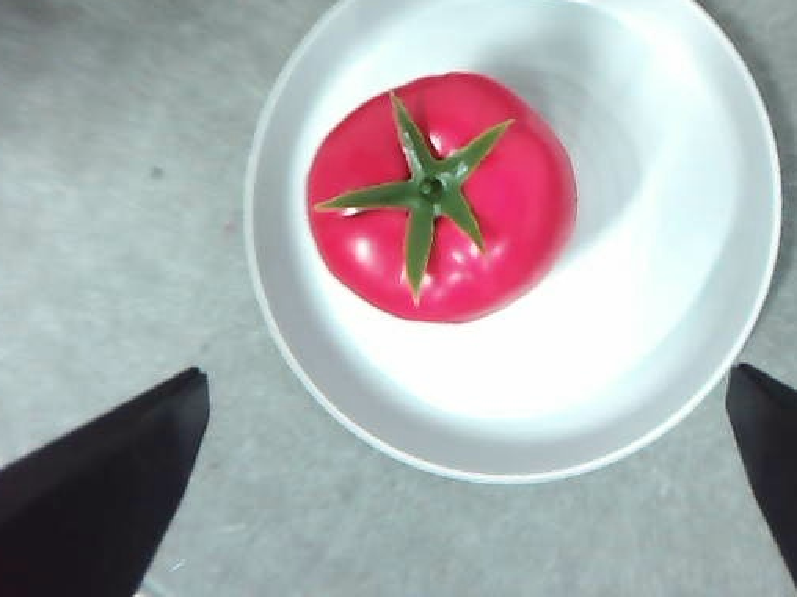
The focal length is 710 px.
width of the tomato in scene = 74 mm
camera-to-tomato distance = 191 mm
